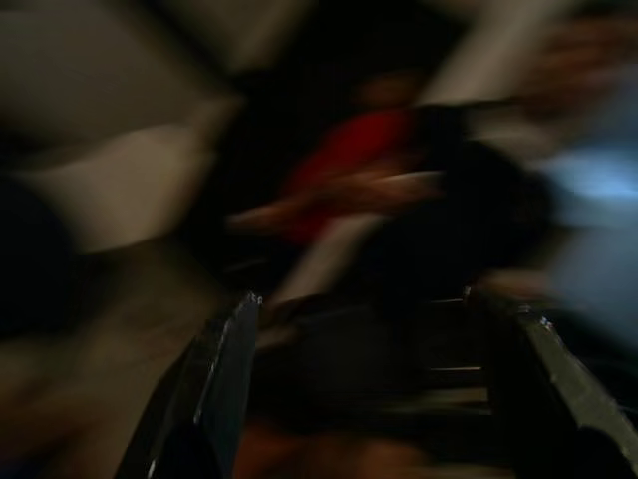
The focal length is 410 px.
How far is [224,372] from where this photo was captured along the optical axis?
0.260ft

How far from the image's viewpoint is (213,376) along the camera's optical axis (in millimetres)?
74

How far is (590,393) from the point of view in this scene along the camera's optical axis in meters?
0.068

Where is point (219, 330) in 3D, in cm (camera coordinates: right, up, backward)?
(-2.1, -1.9, -8.5)

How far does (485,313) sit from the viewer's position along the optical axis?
100 millimetres

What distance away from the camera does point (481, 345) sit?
9.8 centimetres

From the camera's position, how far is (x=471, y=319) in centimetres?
10.7

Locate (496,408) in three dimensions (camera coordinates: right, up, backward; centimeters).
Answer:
(3.9, -3.7, -8.9)

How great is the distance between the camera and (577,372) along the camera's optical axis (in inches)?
2.85

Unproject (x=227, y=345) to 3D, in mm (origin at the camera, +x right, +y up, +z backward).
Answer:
(-19, -22, -82)

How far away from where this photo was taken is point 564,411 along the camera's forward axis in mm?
67

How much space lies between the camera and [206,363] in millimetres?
76
